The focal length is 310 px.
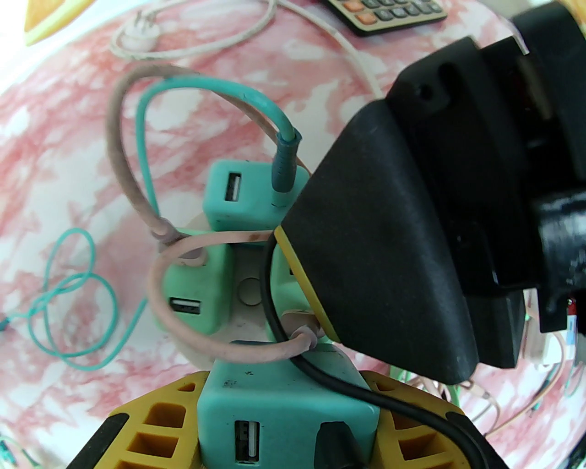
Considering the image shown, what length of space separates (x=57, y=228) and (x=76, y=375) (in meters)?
0.108

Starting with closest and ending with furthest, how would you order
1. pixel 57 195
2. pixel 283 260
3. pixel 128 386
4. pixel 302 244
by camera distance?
1. pixel 302 244
2. pixel 283 260
3. pixel 128 386
4. pixel 57 195

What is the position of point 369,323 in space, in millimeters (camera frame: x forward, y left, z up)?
(67, -20, -20)

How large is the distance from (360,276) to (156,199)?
0.163 m

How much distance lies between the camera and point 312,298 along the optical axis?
0.080 meters

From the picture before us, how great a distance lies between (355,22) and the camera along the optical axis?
21.5 centimetres

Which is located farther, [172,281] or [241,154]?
[241,154]

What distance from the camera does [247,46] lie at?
0.219 metres

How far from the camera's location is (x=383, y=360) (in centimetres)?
6.9

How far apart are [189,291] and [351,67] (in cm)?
21.1

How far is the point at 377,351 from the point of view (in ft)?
0.227

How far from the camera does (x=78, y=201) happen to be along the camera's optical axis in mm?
187

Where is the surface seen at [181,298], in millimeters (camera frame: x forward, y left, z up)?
(113, 40, -24)

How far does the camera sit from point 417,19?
0.225m

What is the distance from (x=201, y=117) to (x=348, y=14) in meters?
0.162

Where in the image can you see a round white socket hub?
[249, 293]

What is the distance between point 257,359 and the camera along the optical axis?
0.241 ft

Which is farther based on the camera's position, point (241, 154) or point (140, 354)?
point (241, 154)
